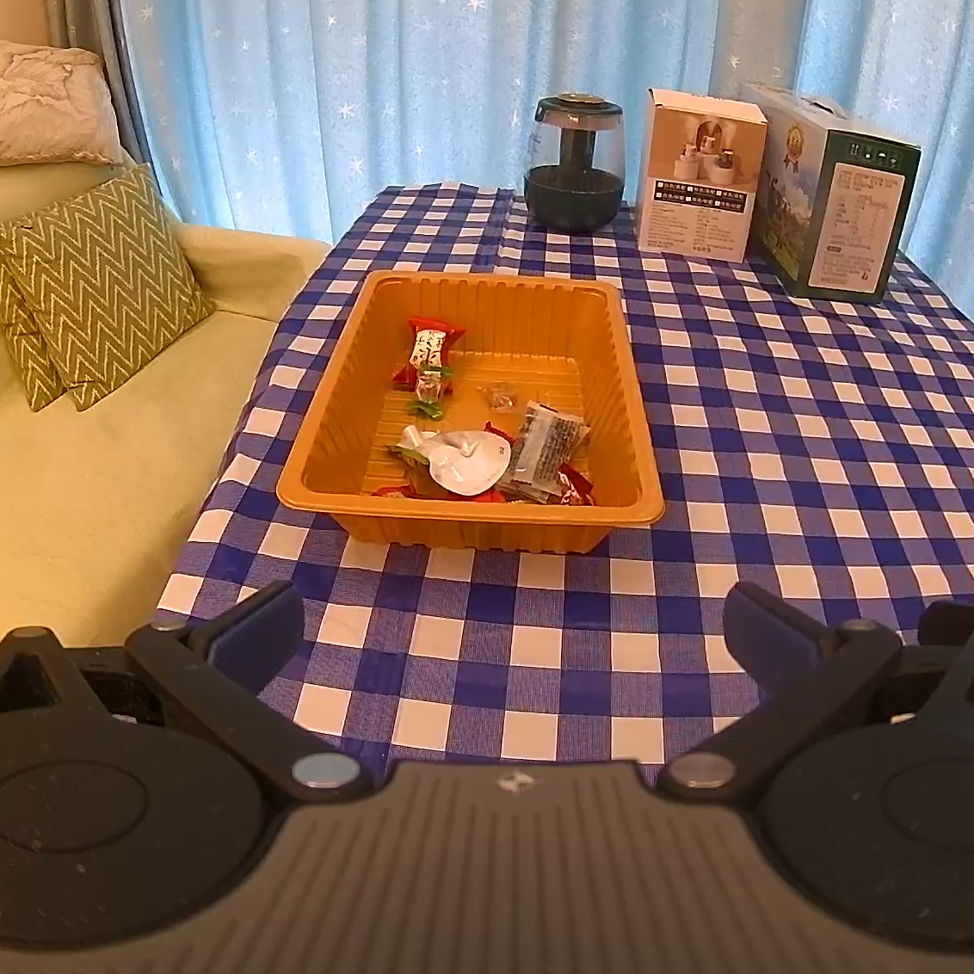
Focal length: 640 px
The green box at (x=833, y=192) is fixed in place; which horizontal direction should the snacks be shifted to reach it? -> Right
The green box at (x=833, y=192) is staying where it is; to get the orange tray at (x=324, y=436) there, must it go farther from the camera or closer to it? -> Farther
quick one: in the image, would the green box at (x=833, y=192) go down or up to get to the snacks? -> Down
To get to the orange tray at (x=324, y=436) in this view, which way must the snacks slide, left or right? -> Left
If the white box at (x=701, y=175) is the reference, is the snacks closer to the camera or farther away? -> Closer
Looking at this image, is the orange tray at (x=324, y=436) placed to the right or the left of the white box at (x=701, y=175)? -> Left
